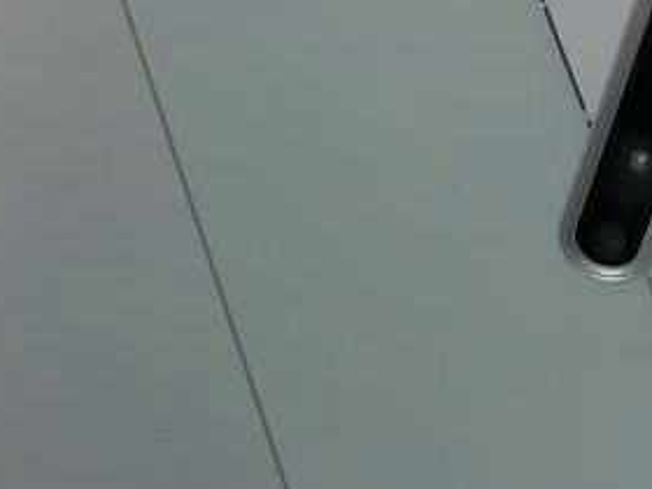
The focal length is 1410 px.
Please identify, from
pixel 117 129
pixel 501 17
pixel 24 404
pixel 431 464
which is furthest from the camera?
pixel 501 17

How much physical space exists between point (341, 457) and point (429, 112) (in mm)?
255

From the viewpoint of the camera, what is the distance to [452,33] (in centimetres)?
86.9

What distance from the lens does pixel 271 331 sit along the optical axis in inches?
24.56

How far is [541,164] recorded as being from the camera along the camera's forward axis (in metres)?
0.890

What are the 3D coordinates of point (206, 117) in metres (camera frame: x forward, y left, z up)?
(0.652, 0.055, 0.059)

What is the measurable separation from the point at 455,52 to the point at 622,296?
0.186 meters

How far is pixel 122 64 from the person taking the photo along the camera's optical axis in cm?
61.8

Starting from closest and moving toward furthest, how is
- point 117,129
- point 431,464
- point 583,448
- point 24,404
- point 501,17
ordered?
point 24,404 < point 117,129 < point 431,464 < point 583,448 < point 501,17

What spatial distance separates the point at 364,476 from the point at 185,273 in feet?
0.412

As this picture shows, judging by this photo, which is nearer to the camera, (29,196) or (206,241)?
(29,196)

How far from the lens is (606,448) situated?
81.6cm

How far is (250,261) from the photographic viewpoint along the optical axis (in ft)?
2.075

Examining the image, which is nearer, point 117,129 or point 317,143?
point 117,129

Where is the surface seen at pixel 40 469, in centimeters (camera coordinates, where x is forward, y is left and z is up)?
(49.1, 10.0, -8.0)

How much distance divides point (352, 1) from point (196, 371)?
0.975 feet

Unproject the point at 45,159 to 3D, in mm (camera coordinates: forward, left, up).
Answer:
(555, 111, 34)

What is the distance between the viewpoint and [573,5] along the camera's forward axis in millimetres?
963

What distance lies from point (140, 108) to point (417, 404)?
0.652 ft

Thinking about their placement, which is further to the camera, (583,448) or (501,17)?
(501,17)

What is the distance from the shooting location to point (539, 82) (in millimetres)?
931

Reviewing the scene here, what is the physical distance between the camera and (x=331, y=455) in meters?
0.623
